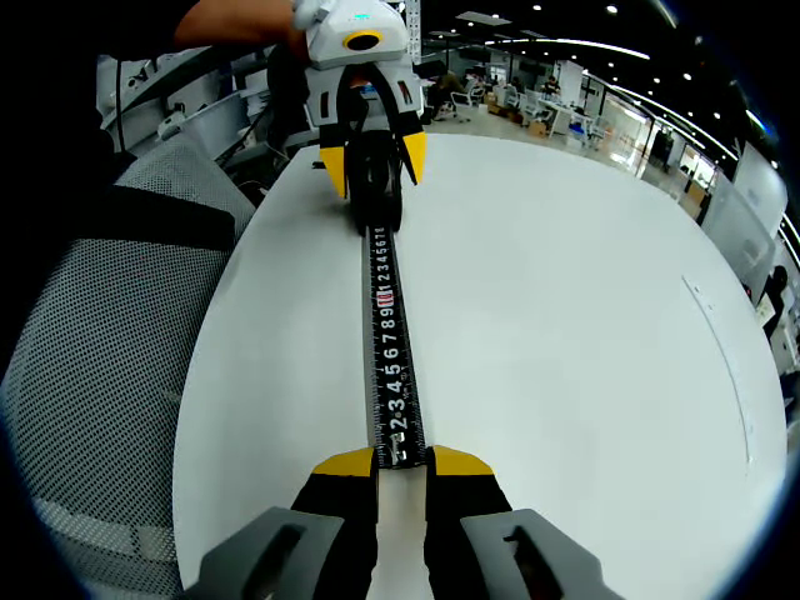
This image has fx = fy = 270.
Question: What's the actual width across the tape measure?
Answer: Approximately 0.024 meters

